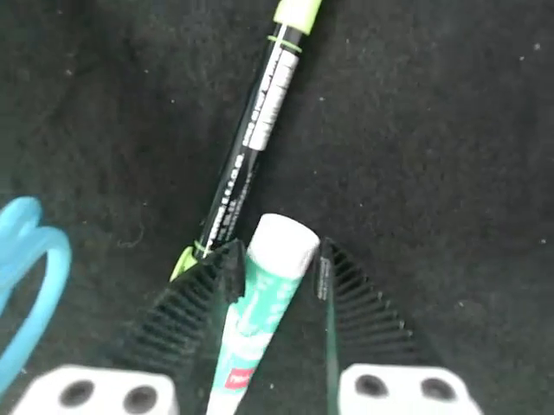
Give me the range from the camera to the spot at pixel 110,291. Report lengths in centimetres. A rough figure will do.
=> Roughly 15 centimetres from the viewpoint.
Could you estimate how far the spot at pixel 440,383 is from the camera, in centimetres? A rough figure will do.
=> Roughly 8 centimetres.
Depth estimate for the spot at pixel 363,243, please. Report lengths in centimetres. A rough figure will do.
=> Looks like 13 centimetres.
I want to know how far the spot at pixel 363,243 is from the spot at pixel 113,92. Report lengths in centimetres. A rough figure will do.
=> ~9 centimetres
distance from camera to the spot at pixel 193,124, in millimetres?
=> That's 126 millimetres.
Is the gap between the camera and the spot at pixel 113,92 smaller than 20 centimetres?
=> yes
